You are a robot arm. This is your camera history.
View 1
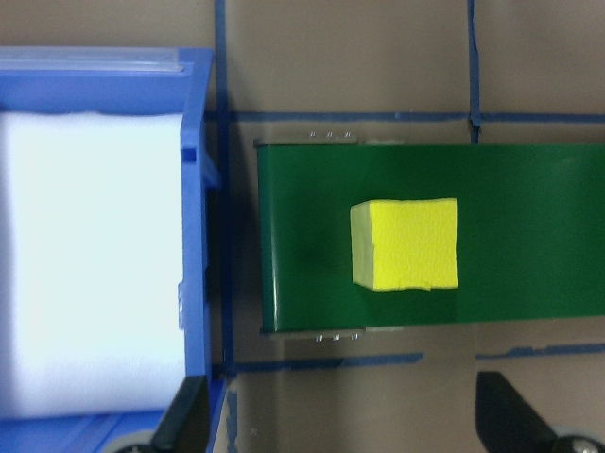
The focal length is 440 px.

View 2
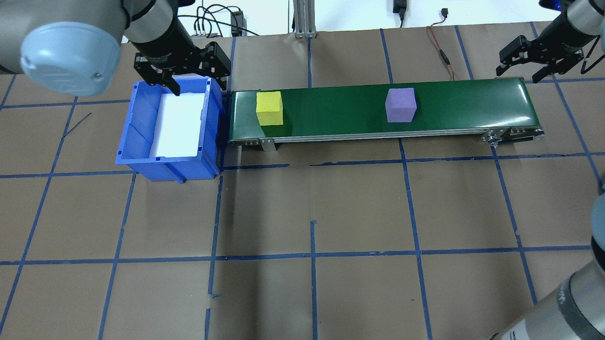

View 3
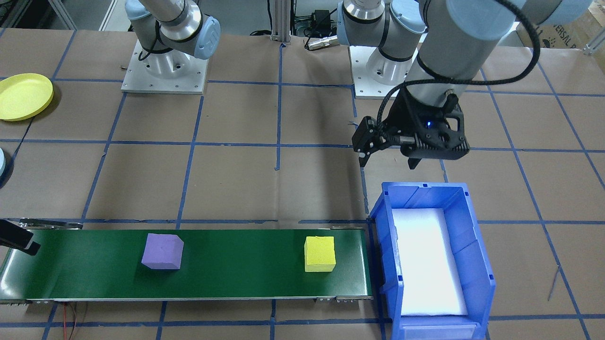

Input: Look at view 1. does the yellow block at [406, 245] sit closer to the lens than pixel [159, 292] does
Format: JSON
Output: {"answer": true}
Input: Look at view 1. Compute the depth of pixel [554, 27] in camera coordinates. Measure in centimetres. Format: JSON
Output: {"answer_cm": 43.5}
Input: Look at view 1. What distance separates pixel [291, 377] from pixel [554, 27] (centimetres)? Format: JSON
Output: {"answer_cm": 43.0}
